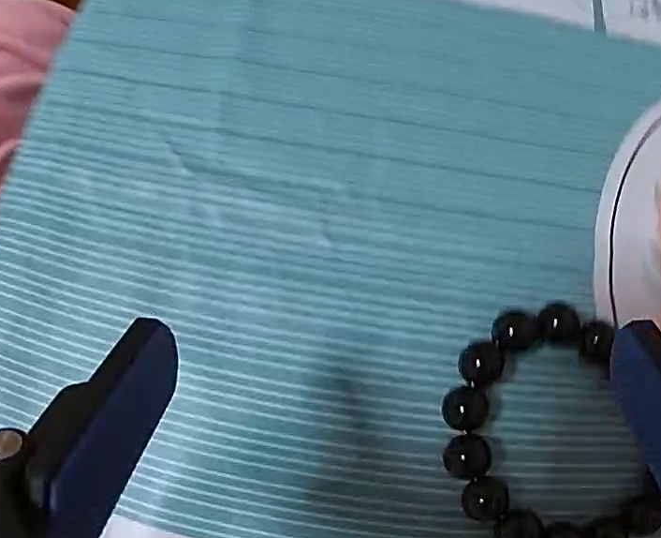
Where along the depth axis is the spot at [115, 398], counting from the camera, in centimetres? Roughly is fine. 9 centimetres.
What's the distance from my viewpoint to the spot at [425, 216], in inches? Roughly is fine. The camera is 8 inches from the spot at [425, 216].
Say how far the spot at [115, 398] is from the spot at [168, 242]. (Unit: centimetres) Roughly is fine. Close to 11 centimetres.
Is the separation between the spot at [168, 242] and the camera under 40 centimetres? Yes.
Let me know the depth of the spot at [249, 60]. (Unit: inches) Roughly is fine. It's roughly 9 inches from the lens.
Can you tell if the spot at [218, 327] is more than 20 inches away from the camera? No.
